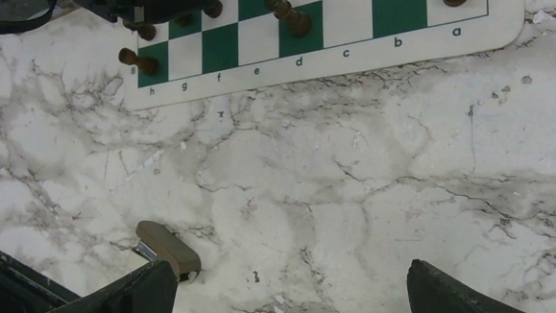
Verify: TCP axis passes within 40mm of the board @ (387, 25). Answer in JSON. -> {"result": false}
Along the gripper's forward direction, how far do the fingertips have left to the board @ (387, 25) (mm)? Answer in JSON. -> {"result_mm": 202}
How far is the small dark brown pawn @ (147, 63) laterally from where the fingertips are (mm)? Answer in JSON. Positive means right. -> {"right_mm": -132}
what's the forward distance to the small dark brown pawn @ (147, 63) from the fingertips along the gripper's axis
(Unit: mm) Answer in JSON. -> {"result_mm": 257}
